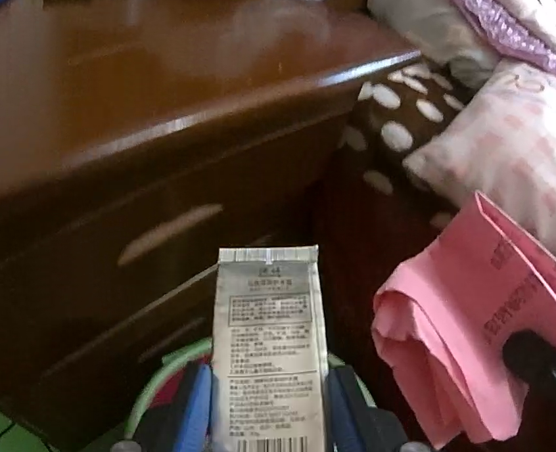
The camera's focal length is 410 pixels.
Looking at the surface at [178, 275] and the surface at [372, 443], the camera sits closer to the surface at [372, 443].
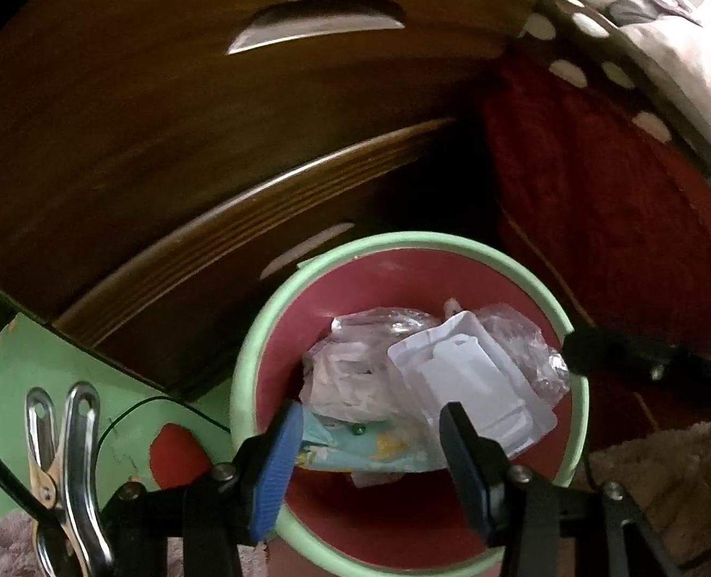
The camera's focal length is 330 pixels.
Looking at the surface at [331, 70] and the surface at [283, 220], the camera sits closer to the surface at [331, 70].
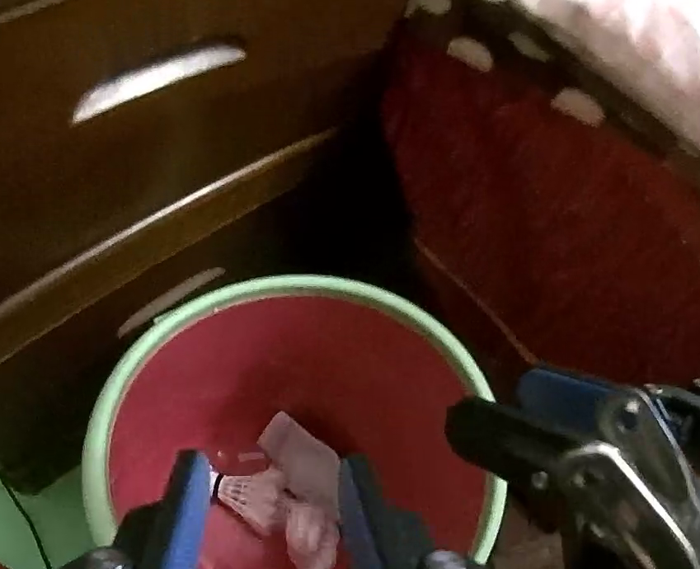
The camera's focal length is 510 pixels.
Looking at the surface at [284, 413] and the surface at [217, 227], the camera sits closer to the surface at [217, 227].
